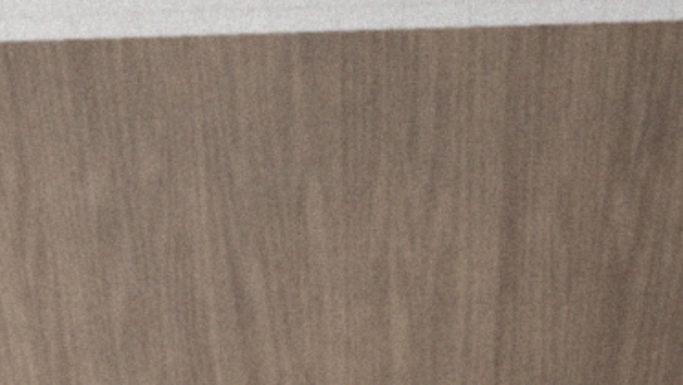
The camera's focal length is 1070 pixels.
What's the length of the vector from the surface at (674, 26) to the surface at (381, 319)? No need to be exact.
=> 19 cm
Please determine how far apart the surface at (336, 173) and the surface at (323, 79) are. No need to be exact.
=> 5 cm
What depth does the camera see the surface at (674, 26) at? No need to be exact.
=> 43 cm
